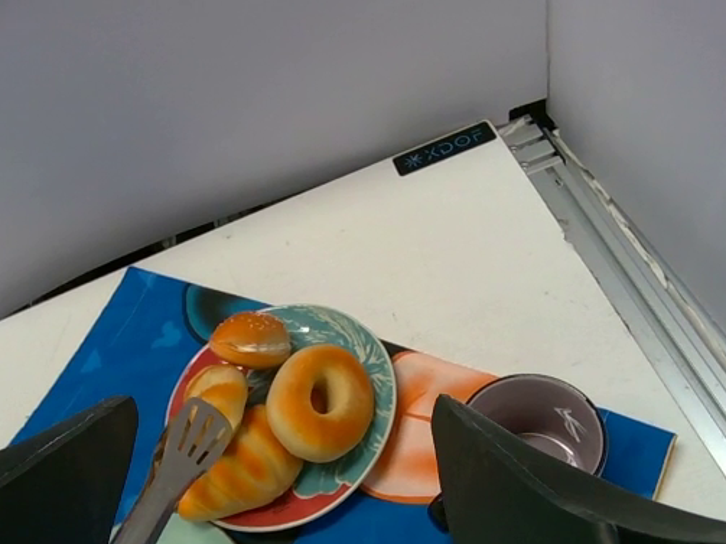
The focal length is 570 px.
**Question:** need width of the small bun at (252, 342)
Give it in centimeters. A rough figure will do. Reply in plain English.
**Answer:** The width across the small bun at (252, 342) works out to 7 centimeters.

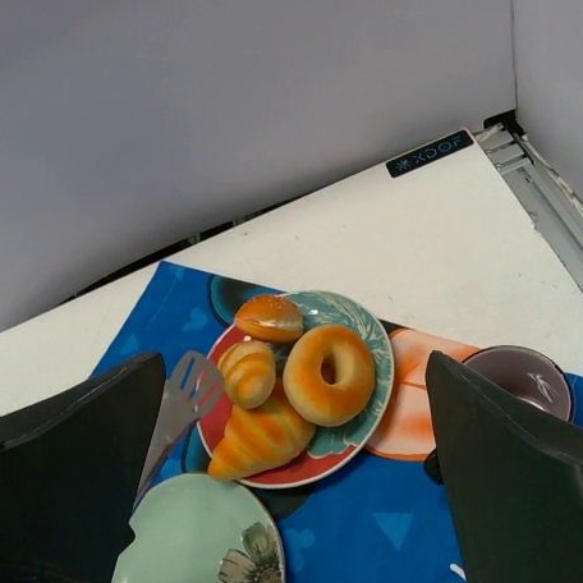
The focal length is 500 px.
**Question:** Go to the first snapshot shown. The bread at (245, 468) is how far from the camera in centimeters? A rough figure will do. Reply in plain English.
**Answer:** The distance from the camera to the bread at (245, 468) is 43 centimeters.

